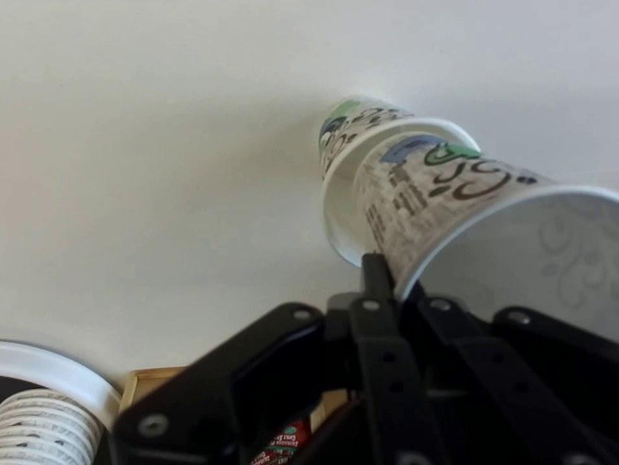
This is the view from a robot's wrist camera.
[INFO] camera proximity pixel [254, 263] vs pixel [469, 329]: Pixel [469, 329]
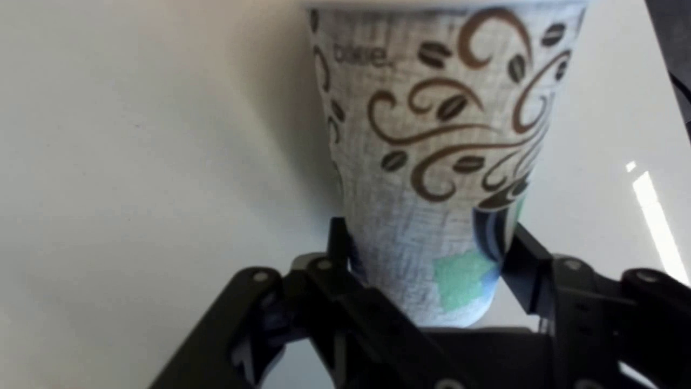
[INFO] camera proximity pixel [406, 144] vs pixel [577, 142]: Pixel [406, 144]
